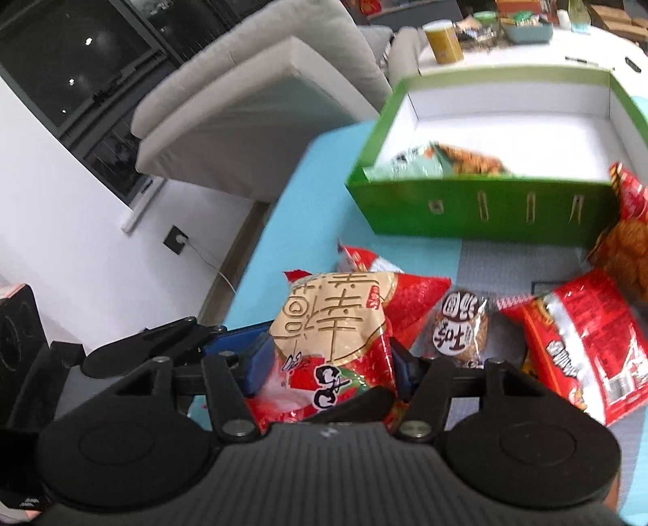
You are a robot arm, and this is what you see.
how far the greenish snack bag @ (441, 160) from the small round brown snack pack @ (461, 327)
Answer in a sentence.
I'd say 5.3 in.
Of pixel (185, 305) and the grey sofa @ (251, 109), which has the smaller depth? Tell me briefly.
The grey sofa @ (251, 109), I think.
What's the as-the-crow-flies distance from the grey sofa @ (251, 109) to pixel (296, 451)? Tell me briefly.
Close to 19.5 in.
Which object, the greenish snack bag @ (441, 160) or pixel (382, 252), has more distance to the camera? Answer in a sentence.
Pixel (382, 252) lies farther out.
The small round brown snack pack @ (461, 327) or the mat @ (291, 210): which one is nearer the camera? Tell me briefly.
Should be the small round brown snack pack.
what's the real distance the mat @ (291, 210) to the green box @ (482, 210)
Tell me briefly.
9.7 in or so.
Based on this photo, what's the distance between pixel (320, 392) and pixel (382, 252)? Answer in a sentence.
They're about 7.2 in apart.
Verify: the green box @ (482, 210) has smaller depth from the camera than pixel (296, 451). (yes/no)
No.
